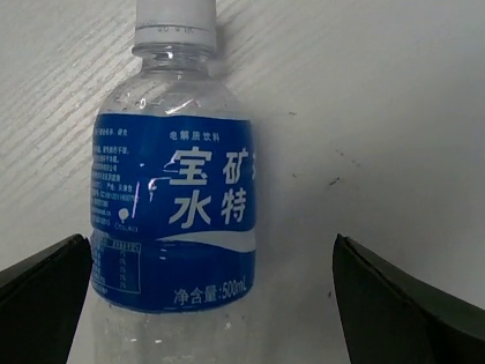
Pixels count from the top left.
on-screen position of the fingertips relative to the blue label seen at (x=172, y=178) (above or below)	below
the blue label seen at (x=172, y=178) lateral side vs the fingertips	left
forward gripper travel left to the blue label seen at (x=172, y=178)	1.6cm
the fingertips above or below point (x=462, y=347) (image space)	above
